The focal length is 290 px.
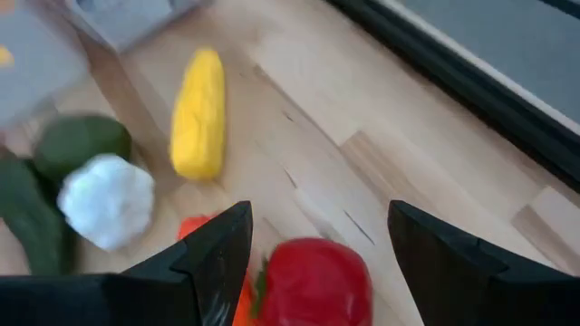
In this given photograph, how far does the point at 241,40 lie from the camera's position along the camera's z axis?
289 mm

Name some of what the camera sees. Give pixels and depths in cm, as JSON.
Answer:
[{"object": "red fruit", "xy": [317, 275], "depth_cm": 14.5}]

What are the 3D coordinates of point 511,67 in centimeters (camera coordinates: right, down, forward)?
(17.4, -7.8, 23.3)

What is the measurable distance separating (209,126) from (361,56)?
0.476 ft

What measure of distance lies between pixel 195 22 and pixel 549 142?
32.5 cm

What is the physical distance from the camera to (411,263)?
89 millimetres

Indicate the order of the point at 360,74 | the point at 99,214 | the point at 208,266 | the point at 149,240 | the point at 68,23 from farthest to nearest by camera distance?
1. the point at 68,23
2. the point at 360,74
3. the point at 149,240
4. the point at 99,214
5. the point at 208,266

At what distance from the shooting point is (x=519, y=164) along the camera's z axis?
0.206 metres

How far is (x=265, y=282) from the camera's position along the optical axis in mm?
152

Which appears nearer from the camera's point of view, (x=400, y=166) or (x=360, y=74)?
(x=400, y=166)

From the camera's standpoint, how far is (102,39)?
276 mm

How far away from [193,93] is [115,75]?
0.126 meters

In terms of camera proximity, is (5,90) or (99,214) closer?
(99,214)

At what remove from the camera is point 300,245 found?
0.519 feet

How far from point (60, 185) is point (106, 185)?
2.44 inches

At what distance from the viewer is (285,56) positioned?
0.895 ft

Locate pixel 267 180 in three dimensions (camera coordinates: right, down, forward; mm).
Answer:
(-20, 12, 228)

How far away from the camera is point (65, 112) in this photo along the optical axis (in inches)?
11.27
